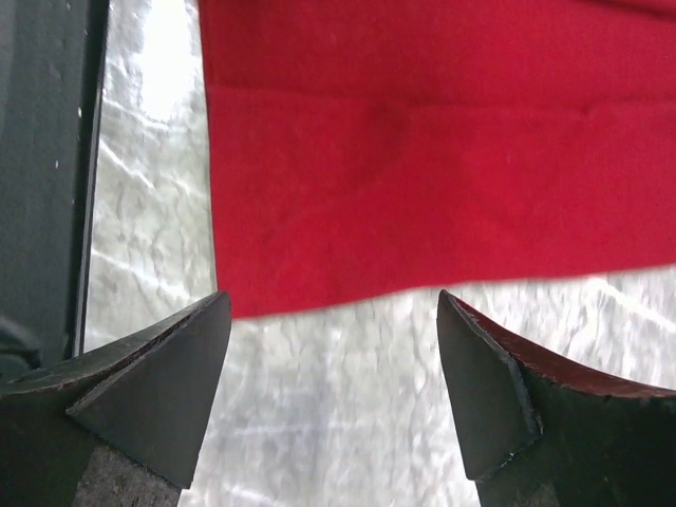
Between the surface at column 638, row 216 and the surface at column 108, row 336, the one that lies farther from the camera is the surface at column 638, row 216.
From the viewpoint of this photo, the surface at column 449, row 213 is 24.4 cm away.
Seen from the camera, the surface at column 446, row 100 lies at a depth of 23.6 cm.
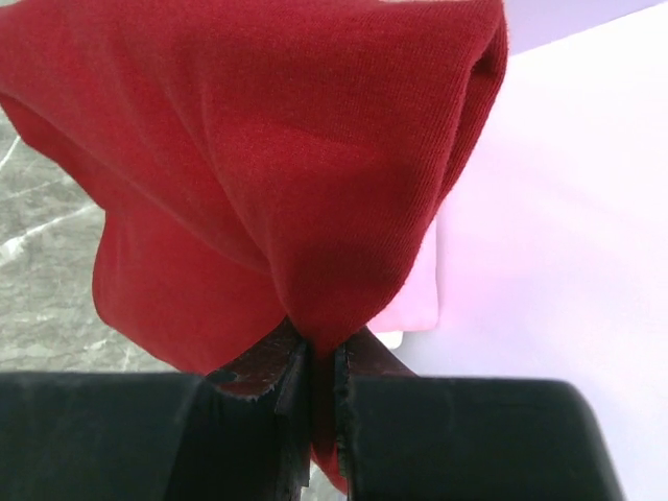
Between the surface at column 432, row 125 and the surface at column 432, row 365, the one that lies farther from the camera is the surface at column 432, row 365.
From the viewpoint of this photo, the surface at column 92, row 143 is 15.2 cm away.
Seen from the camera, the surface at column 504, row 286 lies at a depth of 42.7 cm.
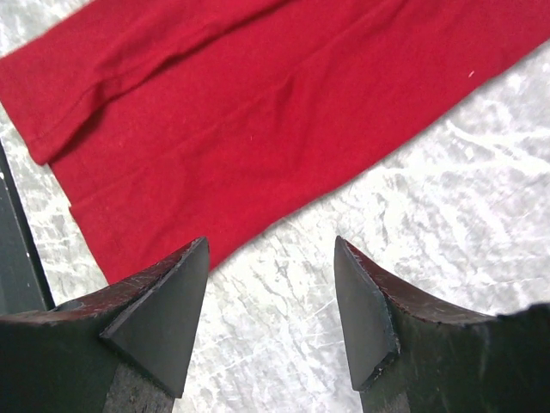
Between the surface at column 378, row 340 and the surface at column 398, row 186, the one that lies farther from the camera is the surface at column 398, row 186.
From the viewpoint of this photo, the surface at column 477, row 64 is 28.8 cm away.
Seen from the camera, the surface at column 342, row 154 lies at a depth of 28.9 cm.
